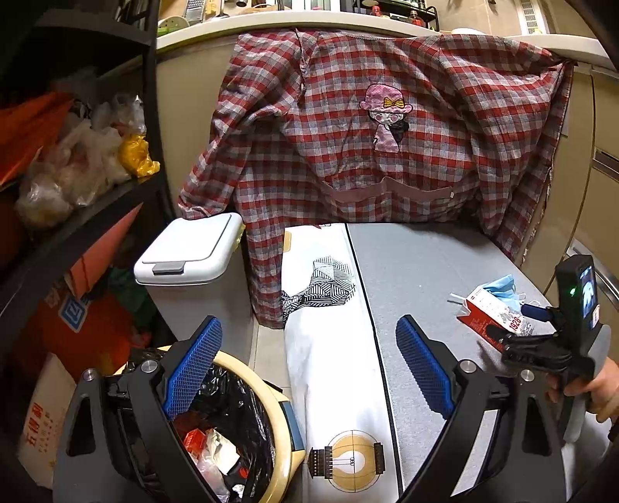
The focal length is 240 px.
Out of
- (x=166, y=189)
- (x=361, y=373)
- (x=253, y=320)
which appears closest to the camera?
(x=361, y=373)

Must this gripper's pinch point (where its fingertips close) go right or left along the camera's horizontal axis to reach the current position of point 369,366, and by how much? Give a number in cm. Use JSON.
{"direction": "right", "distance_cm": 6.7}

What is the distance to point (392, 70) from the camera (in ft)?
1.214

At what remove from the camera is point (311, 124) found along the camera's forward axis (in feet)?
1.501

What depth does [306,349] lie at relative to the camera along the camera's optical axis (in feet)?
0.881

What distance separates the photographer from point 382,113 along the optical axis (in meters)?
0.425

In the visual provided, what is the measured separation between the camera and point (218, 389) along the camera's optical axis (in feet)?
0.841

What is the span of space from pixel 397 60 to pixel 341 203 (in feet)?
1.155

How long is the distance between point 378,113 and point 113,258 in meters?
0.670

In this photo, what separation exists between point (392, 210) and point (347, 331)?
0.359 m

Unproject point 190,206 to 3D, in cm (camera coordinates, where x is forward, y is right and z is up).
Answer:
(50.8, -28.2, 10.7)

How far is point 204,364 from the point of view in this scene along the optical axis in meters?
0.088

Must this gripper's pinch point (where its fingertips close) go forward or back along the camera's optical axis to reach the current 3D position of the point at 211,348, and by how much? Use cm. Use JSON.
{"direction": "back", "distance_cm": 3.4}

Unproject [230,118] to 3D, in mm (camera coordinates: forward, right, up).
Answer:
(403, -159, 267)

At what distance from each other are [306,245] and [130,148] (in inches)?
18.79

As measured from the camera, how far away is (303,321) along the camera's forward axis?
30.4 centimetres

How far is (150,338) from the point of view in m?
0.479

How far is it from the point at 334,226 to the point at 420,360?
45.7cm

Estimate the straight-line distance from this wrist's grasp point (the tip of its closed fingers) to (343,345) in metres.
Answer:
0.161

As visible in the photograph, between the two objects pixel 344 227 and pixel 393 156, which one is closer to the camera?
pixel 393 156

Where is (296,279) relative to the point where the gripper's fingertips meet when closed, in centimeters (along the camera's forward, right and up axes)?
(25.0, -2.1, -0.9)

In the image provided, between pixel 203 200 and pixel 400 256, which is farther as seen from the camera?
pixel 203 200

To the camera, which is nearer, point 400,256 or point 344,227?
point 400,256

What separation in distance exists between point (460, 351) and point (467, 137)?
0.382 metres

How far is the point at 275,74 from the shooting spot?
384 millimetres

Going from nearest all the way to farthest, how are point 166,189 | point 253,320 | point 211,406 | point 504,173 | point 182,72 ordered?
point 211,406
point 504,173
point 182,72
point 166,189
point 253,320

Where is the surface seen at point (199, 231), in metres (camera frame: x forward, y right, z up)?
(0.456, -0.228, 0.043)
